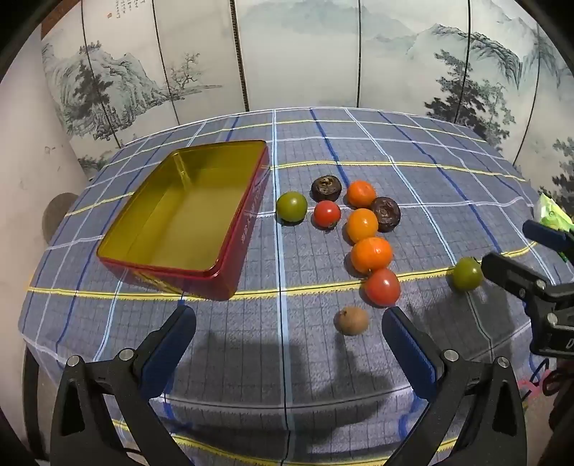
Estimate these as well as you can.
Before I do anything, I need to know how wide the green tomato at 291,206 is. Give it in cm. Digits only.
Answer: 3.5
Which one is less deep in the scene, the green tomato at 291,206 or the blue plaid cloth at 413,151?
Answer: green tomato
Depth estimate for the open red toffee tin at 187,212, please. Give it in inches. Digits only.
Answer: 11.3
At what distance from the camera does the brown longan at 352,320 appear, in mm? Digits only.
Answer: 161
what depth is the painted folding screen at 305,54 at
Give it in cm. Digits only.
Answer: 64.5
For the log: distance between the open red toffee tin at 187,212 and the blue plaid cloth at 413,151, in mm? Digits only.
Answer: 437
